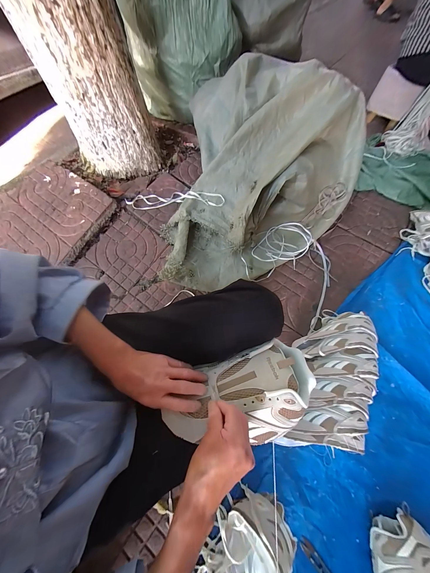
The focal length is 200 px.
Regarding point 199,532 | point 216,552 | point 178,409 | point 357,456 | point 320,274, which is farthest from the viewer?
point 320,274

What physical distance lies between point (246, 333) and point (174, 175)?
2.882 feet

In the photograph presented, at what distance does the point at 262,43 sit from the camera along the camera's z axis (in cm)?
104.6

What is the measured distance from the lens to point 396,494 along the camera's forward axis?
1.789 feet

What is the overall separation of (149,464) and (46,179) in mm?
1141

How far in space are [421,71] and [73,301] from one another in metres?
1.941

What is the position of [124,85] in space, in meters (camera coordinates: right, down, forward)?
(-0.315, -0.697, 0.699)

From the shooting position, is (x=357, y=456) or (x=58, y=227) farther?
(x=58, y=227)

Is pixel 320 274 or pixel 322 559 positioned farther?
pixel 320 274

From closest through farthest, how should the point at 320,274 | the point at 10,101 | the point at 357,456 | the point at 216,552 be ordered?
the point at 216,552 → the point at 357,456 → the point at 320,274 → the point at 10,101

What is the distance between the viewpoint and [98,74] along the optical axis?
0.633 metres

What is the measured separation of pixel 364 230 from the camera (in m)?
0.871

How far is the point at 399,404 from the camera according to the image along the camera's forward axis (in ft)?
2.032

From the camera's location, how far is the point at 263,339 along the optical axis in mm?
337

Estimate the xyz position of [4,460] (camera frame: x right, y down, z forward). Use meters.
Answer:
(-0.191, 0.158, 0.183)

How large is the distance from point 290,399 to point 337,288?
2.021 feet

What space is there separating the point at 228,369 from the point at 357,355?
1.413 ft

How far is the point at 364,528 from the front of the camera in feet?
1.672

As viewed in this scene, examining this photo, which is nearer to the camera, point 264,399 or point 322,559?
point 264,399

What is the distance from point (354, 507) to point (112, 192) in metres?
1.303

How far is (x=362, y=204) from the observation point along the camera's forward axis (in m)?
0.953

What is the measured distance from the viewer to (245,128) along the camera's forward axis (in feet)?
2.426

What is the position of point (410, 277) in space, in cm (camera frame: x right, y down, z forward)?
(75.4, -3.3, 77.6)
